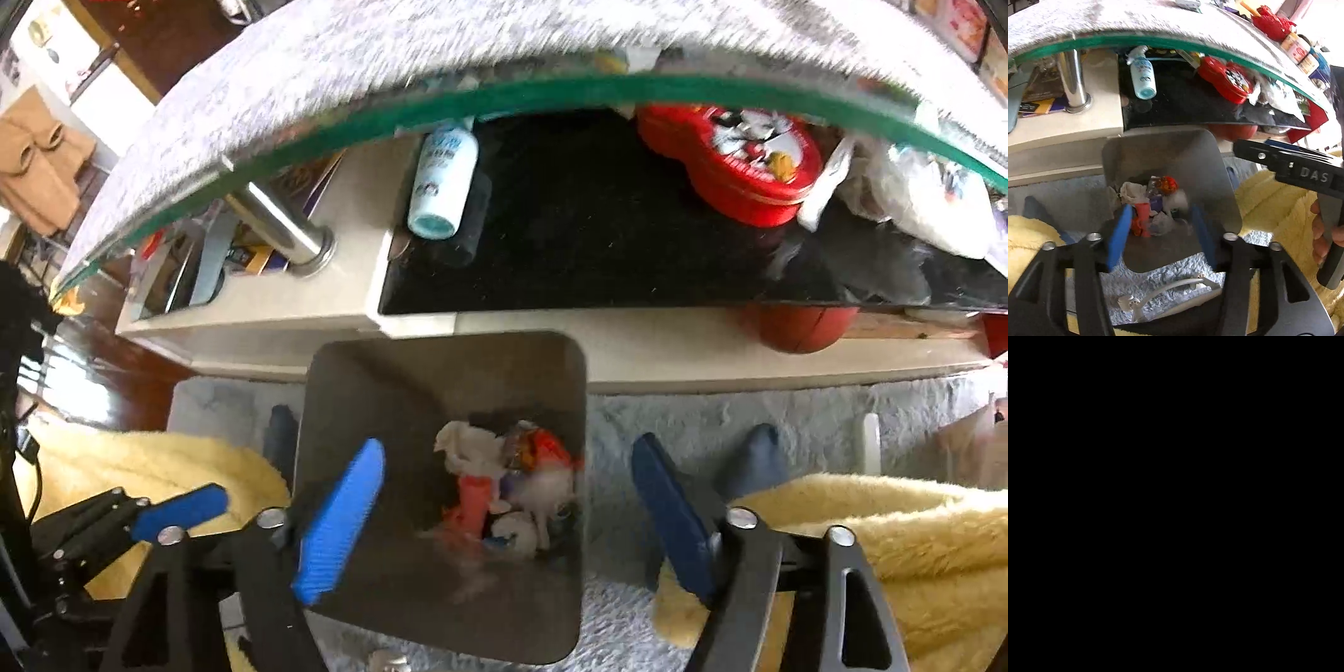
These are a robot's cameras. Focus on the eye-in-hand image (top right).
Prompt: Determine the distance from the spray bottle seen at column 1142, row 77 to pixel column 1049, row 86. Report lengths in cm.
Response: 18.6 cm

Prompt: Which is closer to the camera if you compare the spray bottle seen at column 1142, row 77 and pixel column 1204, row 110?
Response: The spray bottle seen at column 1142, row 77

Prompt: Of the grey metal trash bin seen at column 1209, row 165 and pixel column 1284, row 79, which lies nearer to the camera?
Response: Pixel column 1284, row 79

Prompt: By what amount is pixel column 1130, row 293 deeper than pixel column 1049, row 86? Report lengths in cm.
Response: 12.3 cm

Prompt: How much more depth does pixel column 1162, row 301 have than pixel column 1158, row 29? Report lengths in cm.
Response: 23.5 cm

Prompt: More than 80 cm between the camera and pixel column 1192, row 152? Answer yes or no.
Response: No

